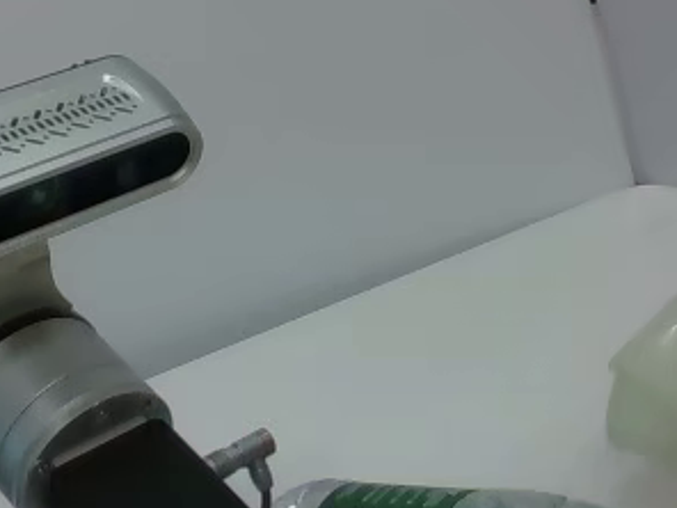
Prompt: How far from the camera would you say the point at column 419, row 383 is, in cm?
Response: About 74 cm.

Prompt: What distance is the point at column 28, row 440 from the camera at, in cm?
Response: About 42 cm.

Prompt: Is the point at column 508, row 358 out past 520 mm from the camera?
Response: Yes.

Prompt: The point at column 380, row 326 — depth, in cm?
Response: About 84 cm.

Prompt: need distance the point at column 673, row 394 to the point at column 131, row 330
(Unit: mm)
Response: About 455 mm.

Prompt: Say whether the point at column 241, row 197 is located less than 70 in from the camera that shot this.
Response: Yes.

